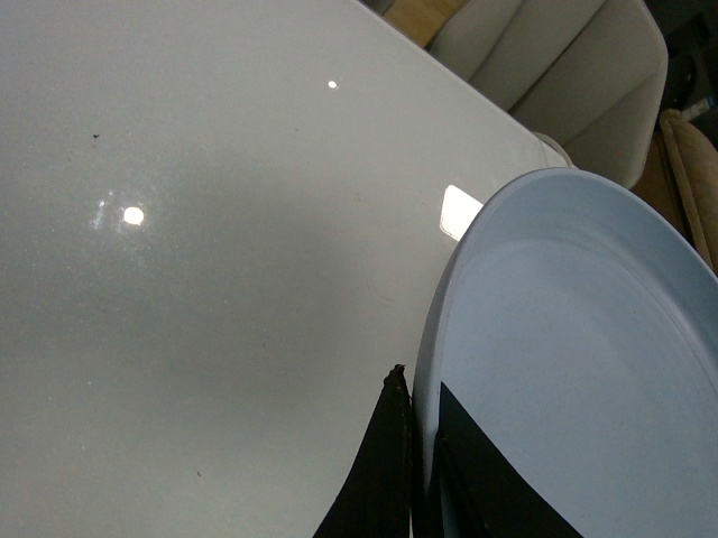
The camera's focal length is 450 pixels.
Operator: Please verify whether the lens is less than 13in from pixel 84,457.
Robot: yes
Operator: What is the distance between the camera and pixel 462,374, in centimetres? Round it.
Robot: 12cm
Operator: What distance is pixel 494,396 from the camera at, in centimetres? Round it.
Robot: 13cm
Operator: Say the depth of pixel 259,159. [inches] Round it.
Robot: 16in
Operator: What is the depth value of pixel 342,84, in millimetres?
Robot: 502mm
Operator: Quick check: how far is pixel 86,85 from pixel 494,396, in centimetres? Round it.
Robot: 37cm
